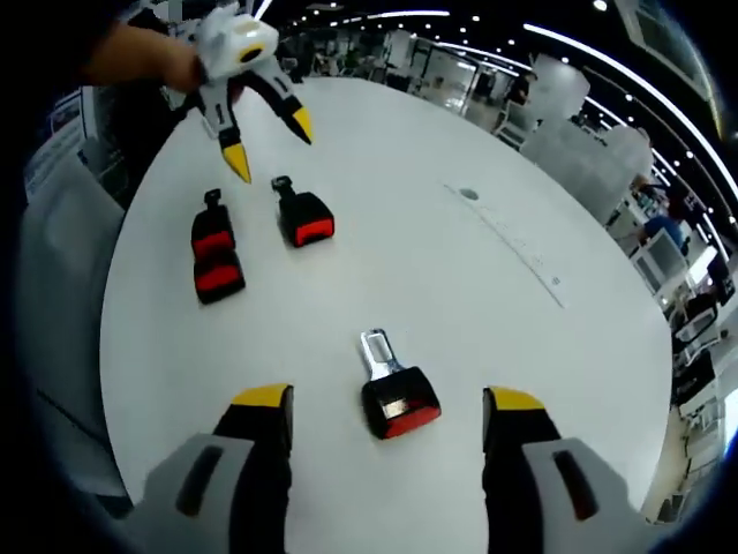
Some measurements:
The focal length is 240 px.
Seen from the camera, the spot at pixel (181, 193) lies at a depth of 288 millimetres.
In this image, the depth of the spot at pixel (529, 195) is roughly 487 millimetres.
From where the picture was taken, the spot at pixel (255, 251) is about 245 millimetres away.
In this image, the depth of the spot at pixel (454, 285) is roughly 264 millimetres.
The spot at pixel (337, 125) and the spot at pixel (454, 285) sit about 513 millimetres from each other.
